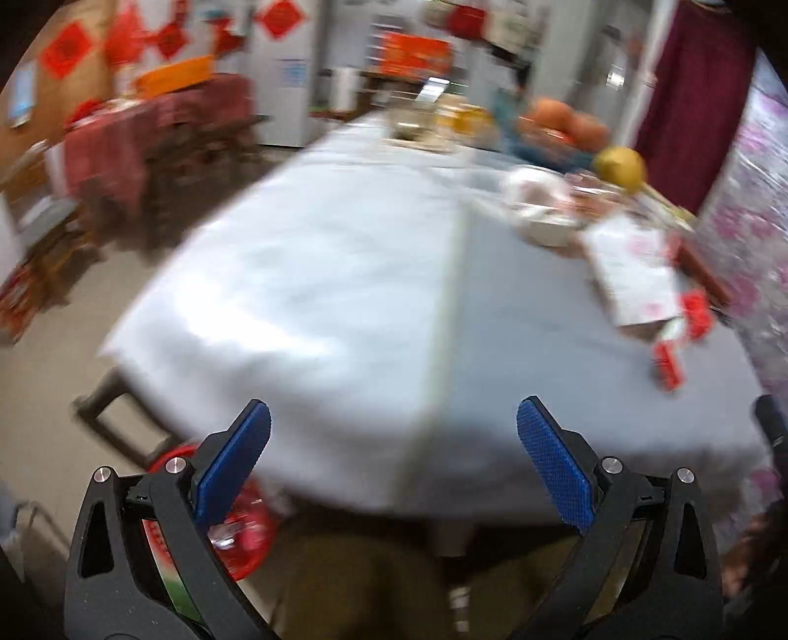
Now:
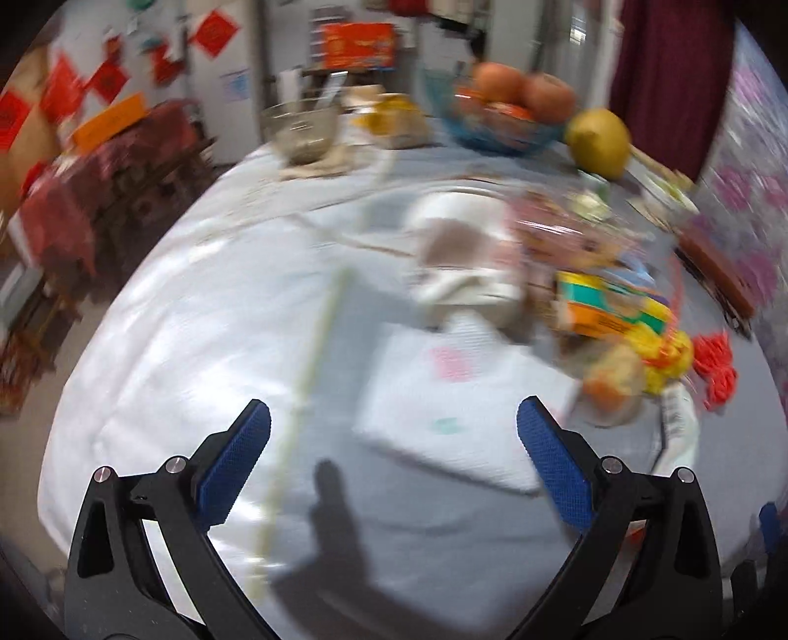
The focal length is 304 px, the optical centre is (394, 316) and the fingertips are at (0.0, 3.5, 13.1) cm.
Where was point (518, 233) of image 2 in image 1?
[572, 197]
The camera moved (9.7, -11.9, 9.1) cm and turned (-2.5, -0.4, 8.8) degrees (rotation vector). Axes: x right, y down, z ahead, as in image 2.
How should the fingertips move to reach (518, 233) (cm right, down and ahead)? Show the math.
In image 1: (572, 197)
Lens distortion: too large to triangulate
Depth ≈ 17.7 cm
Right of the camera ≈ 7.9 cm
Down from the camera ≈ -5.3 cm
Offset = (right, down, depth) − fingertips = (7.9, -5.3, 17.7) − (0.0, 3.5, 13.1) = (7.9, -8.8, 4.6) cm
Would the fingertips close on that exact spot? no
